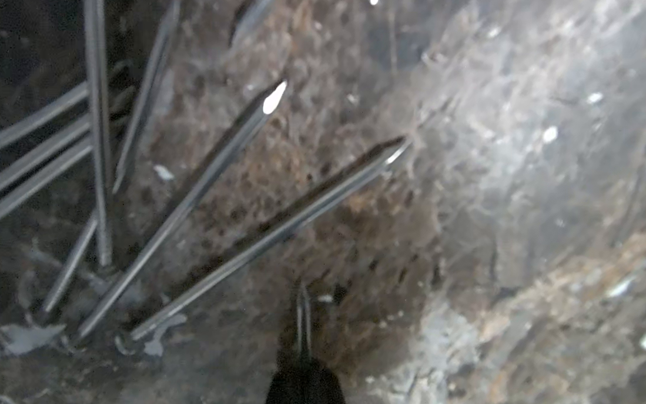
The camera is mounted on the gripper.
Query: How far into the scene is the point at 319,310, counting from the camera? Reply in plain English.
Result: Roughly 0.089 m.
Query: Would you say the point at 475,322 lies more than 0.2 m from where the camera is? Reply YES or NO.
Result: NO
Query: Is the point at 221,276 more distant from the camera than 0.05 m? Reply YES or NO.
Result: YES
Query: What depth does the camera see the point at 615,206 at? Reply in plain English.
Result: 0.075 m or so.
